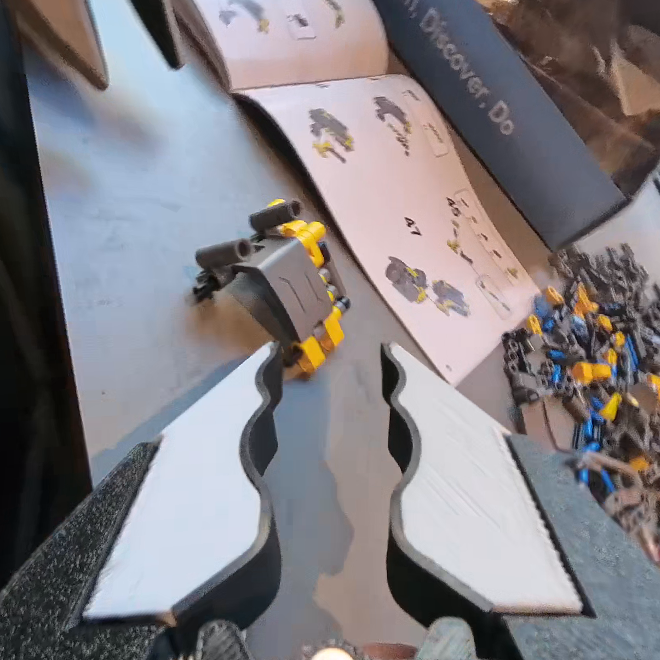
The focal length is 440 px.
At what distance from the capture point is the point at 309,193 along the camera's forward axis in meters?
0.234

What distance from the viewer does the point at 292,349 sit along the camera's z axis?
177mm

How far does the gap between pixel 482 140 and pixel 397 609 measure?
302mm

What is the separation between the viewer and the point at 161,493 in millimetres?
78

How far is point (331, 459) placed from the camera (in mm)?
169

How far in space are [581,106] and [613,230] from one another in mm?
156

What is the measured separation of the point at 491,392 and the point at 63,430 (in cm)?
20.3

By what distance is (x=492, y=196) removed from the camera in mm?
324

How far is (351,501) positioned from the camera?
164 millimetres

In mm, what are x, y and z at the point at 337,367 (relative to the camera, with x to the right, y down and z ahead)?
(4, 18, 191)

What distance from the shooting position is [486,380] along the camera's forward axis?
0.234 meters

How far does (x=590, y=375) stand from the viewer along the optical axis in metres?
0.271

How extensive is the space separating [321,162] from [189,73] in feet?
0.243

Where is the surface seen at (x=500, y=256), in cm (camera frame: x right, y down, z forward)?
(11.0, -4.4, 29.2)

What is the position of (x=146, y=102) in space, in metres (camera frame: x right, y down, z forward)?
(-0.079, -0.095, 0.209)

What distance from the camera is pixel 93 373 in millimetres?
144
